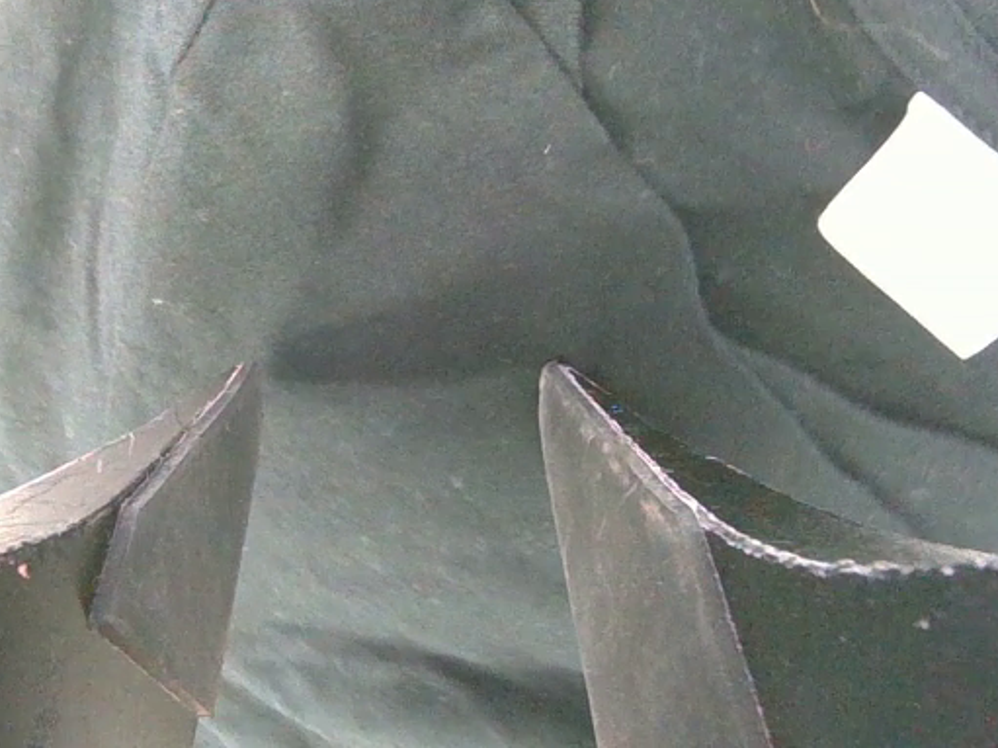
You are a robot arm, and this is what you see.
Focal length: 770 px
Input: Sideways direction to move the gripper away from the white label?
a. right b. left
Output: b
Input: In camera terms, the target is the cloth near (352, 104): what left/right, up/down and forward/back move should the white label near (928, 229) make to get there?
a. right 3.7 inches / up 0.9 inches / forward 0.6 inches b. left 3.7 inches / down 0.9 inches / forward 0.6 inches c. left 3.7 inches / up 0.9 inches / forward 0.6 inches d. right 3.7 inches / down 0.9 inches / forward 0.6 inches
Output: c
